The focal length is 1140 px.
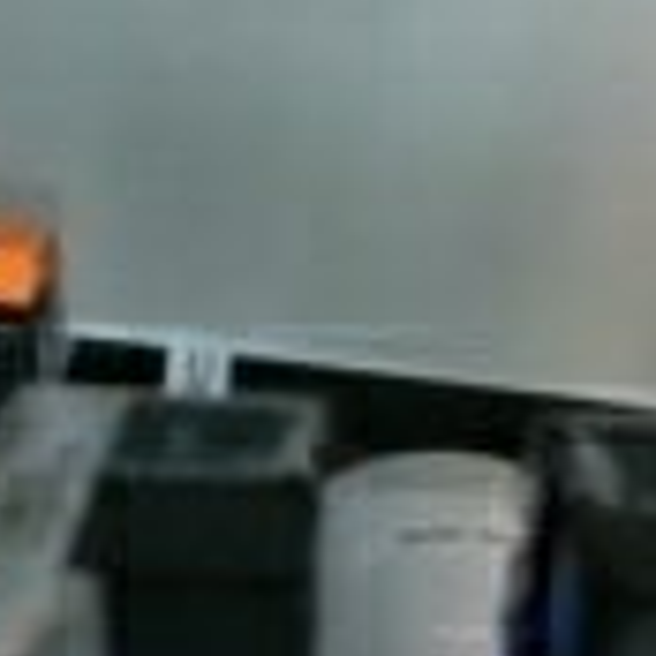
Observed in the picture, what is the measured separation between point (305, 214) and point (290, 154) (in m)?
0.015

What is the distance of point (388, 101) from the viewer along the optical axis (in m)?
0.261

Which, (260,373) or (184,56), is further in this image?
(260,373)

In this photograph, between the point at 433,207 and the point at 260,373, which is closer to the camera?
the point at 433,207

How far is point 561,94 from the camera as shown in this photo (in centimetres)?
25.9

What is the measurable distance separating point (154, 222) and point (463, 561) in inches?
6.51

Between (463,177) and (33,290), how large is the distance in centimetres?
10.4

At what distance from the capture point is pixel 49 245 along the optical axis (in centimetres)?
27.7

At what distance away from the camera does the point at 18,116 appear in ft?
0.869

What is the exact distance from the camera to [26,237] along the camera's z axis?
0.270 metres

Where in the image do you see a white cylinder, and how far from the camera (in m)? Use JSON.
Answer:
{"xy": [418, 599], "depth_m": 0.359}

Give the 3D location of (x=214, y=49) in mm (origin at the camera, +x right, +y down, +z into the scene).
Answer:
(-25, -62, 257)

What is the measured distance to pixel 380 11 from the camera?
0.831ft

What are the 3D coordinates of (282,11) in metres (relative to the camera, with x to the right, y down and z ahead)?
(-0.010, -0.070, 0.254)

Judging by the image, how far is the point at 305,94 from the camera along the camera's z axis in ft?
0.856

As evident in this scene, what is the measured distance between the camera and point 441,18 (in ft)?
0.833

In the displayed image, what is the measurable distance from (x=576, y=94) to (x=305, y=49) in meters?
0.063
